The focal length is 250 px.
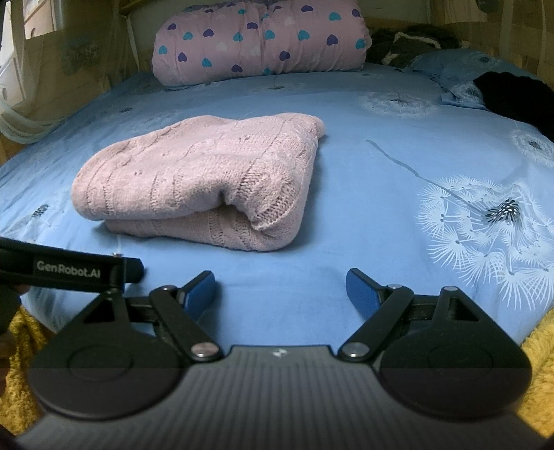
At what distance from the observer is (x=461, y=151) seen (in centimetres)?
28.4

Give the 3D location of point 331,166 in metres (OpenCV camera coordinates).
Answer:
(0.054, -0.050, 0.269)

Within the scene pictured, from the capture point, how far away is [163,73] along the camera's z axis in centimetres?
87.6

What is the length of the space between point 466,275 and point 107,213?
265mm

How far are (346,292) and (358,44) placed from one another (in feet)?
2.995

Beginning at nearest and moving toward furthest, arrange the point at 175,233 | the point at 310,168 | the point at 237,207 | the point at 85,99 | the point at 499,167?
the point at 237,207
the point at 175,233
the point at 310,168
the point at 499,167
the point at 85,99

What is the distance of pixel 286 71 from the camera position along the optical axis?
863mm

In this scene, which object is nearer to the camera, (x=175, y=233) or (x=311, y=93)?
(x=175, y=233)

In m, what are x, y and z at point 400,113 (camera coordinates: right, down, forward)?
(0.219, -0.183, 0.411)

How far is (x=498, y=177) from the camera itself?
228 mm

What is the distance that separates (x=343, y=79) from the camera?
0.727 m

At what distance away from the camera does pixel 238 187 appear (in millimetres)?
148

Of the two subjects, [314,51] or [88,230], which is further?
[314,51]

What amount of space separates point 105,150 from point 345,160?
252mm

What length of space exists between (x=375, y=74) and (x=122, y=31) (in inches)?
62.02

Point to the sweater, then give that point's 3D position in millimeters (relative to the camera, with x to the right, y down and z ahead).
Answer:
(194, 180), at (-53, -20, 152)

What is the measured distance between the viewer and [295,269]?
16.4cm

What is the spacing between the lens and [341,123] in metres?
0.383

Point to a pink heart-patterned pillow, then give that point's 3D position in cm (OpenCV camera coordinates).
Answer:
(260, 38), at (-7.3, -62.3, 76.6)
